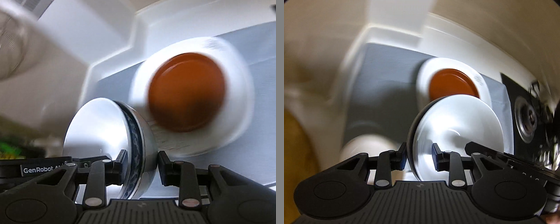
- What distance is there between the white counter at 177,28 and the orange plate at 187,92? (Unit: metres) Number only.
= 0.200
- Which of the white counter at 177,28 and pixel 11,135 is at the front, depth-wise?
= white counter at 177,28
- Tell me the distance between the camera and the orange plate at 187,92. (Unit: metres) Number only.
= 0.275
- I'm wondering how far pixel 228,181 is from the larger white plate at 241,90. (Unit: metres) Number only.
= 0.184
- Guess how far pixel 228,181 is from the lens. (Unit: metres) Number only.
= 0.070
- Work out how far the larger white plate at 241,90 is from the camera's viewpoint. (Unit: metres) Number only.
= 0.208
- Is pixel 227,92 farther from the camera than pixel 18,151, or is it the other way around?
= pixel 18,151
